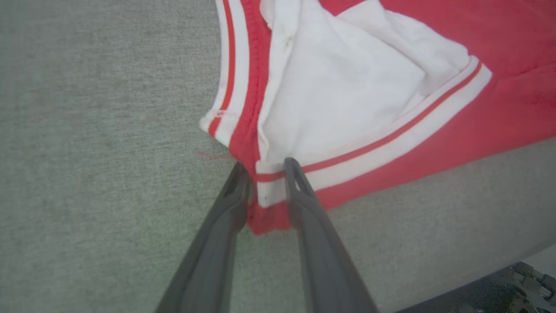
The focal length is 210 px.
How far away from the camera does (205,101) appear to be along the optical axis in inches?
4.56

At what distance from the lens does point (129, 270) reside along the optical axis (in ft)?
0.319

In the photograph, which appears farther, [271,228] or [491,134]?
[491,134]

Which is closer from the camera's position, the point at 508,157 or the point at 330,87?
the point at 330,87

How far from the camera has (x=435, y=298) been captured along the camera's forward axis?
120 mm

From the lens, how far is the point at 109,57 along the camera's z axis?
114 millimetres

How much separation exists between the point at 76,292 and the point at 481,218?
22.8 cm

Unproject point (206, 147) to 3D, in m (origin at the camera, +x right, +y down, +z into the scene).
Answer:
(-0.037, -0.001, 0.111)

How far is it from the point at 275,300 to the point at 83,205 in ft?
0.341

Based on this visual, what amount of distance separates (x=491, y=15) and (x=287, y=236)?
22.3 cm

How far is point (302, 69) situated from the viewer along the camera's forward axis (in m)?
0.111

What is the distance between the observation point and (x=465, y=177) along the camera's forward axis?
13.2cm

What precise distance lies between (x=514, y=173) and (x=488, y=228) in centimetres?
4.5

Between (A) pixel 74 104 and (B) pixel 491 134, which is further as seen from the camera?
(B) pixel 491 134

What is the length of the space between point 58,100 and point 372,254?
7.38 inches

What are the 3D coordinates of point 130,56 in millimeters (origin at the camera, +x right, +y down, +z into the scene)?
(-82, -51, 116)

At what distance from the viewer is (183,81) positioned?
0.382ft

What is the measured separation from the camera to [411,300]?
0.118m

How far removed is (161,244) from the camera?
0.101m

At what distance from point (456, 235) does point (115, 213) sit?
0.627 feet

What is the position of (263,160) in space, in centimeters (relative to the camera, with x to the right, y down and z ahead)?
(-0.7, 0.5, 10.2)
